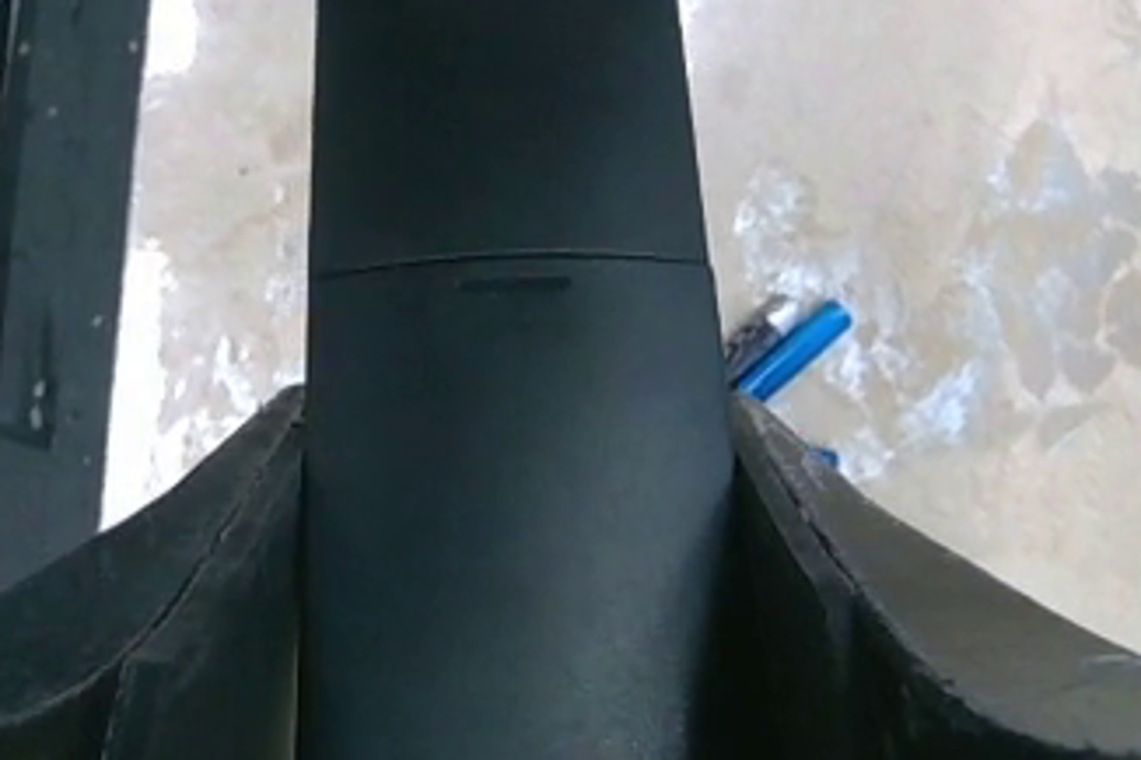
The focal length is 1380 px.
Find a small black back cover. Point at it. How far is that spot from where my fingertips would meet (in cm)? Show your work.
Where the fingertips would meet: at (529, 418), depth ≈ 14.9 cm
Small black back cover: at (533, 754), depth ≈ 11.1 cm
Forward = object depth - fingertip depth = 11.1 - 14.9 = -3.8 cm
Right of the fingertips ≈ 0.1 cm
Down from the fingertips ≈ 2.3 cm
Straight-line distance = sqrt(forward^2 + right^2 + down^2) = sqrt((-3.8)^2 + 0.1^2 + 2.3^2) = 4.4 cm
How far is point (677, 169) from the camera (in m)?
0.14
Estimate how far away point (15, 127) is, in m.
0.39
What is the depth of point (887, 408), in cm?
40.1
